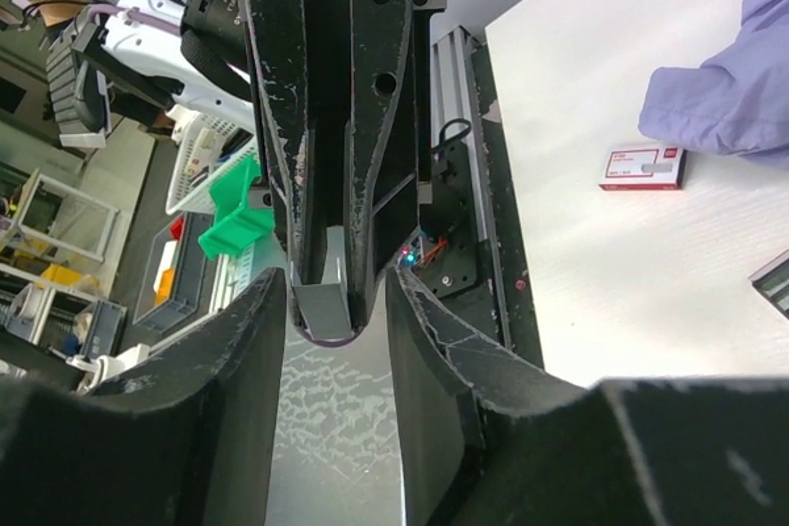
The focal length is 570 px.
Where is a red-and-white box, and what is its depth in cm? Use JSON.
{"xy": [643, 165], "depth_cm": 49.1}
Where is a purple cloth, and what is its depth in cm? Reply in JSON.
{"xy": [787, 104], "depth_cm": 36.7}
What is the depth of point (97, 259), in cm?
444.0
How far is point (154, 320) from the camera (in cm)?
298.8
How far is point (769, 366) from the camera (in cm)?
37.2
